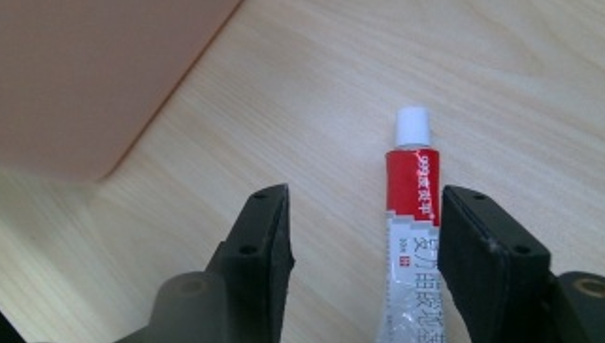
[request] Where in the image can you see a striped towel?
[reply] This photo doesn't show any striped towel.
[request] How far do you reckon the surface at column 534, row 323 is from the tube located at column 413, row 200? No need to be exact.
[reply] I'd say 8 centimetres.
